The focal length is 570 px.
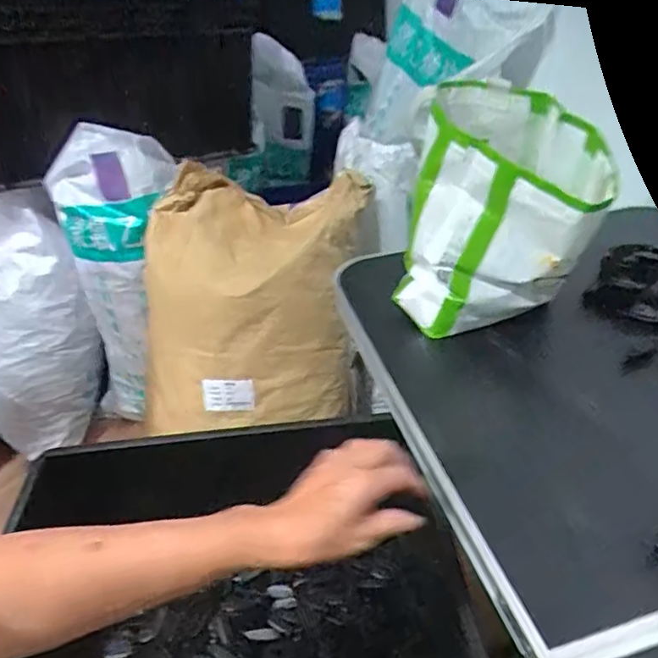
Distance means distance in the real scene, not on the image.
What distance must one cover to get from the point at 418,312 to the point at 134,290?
2.179 ft

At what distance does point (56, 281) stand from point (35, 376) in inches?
8.58

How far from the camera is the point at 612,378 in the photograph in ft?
2.049

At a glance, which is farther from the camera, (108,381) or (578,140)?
(108,381)

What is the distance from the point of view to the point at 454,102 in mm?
652

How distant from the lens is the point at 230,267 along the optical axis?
105.0cm

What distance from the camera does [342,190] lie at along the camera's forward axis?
1074 mm

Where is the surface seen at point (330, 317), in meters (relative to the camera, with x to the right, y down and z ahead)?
(0.003, -0.021, 1.035)

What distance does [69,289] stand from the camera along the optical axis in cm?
119.8

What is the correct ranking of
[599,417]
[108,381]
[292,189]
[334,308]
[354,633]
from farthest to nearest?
[292,189] > [108,381] > [334,308] > [354,633] > [599,417]

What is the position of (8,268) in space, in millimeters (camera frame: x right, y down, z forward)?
(-666, -126, 1184)

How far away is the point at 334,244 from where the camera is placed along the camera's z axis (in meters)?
1.049

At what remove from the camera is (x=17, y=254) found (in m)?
1.181

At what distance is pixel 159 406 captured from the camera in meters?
1.125

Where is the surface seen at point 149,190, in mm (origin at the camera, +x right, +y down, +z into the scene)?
(-367, -284, 1167)

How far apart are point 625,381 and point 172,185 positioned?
831 millimetres

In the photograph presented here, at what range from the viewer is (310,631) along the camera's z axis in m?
0.892

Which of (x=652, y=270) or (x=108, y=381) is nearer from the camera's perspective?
(x=652, y=270)

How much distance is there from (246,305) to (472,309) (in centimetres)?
42.0

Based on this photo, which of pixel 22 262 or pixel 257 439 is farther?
pixel 22 262

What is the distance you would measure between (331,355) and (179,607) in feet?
1.618

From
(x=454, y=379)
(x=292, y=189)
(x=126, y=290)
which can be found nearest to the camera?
(x=454, y=379)

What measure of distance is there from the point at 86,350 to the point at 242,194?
518 mm
